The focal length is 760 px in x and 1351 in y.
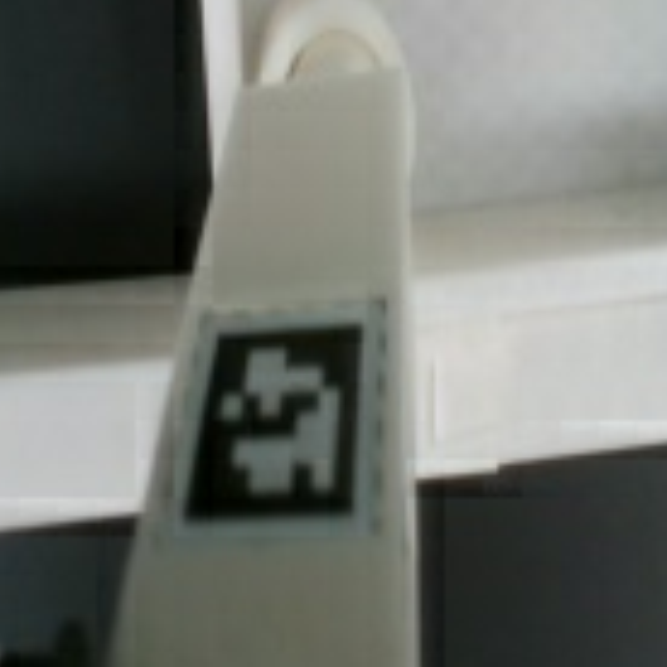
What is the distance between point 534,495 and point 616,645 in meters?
0.04

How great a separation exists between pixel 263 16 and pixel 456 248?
54 mm

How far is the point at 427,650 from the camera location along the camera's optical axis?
0.726 feet

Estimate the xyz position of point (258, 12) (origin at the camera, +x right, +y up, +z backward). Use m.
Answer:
(-0.017, 0.042, -0.174)

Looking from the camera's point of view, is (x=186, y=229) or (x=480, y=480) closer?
(x=186, y=229)

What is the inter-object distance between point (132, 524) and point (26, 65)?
0.07 m

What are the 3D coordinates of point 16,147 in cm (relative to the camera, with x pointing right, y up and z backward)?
(-7.4, 2.5, -18.0)

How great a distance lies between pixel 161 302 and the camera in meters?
0.18

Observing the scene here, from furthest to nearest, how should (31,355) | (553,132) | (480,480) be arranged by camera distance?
1. (480,480)
2. (553,132)
3. (31,355)

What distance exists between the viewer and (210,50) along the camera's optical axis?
5.90 inches

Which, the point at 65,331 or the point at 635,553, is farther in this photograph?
the point at 635,553

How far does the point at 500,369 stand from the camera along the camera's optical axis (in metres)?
0.17

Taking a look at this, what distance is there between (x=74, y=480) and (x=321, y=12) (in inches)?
3.10

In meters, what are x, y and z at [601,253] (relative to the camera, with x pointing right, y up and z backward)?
(0.060, 0.010, -0.169)

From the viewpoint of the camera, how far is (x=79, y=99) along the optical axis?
0.18 meters

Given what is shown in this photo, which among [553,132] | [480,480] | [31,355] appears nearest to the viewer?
[31,355]

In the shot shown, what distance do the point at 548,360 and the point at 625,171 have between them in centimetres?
4.0

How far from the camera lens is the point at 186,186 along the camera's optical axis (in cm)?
18.5

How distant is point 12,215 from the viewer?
18.3cm

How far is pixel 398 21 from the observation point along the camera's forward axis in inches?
7.03

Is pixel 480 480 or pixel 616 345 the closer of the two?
pixel 616 345

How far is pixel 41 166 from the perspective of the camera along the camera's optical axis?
0.594 ft
